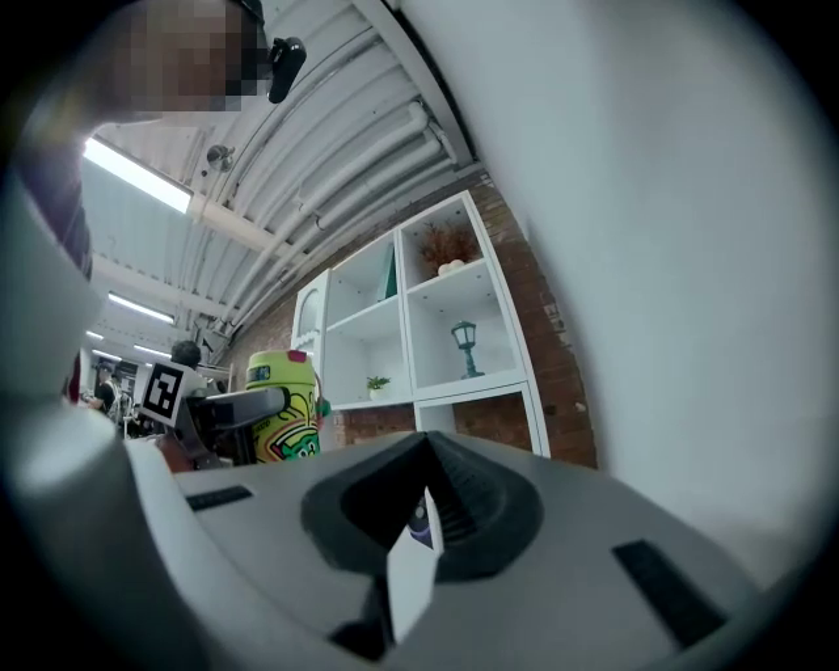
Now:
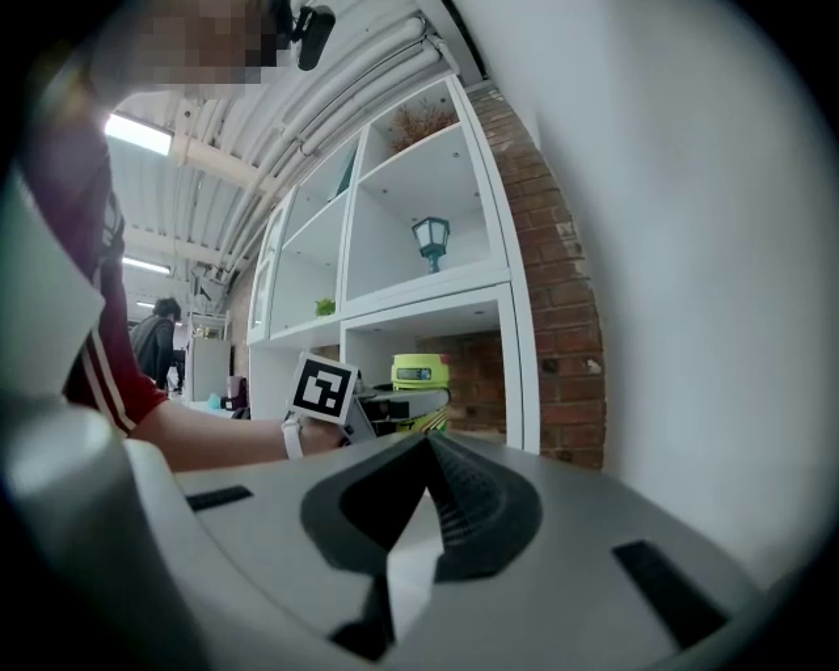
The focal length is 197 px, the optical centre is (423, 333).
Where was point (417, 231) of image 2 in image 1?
[455, 332]
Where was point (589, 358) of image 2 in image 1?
[576, 401]
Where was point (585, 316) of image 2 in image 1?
[570, 372]
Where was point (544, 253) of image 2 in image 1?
[536, 330]
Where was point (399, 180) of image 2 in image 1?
[437, 291]
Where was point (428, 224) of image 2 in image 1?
[463, 328]
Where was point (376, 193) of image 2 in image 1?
[419, 299]
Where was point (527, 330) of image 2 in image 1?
[537, 406]
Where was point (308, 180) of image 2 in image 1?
[341, 267]
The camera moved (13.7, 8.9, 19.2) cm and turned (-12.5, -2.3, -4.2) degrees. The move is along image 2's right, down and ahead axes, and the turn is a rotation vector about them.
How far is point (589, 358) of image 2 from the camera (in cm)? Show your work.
In image 1: (576, 401)
Lens distortion: too large to triangulate
Depth by eye ≈ 39.3 cm
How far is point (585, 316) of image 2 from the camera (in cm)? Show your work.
In image 1: (570, 372)
Lens distortion: too large to triangulate
Depth by eye ≈ 40.6 cm
